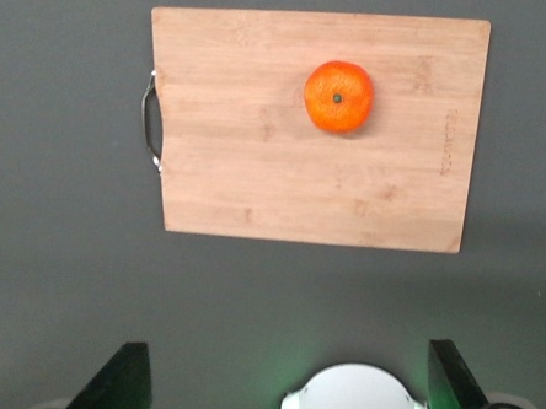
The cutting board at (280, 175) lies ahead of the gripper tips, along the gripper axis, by 34.9 cm.
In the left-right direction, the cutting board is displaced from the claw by 3.3 cm to the left.
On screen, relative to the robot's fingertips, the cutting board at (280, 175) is higher.
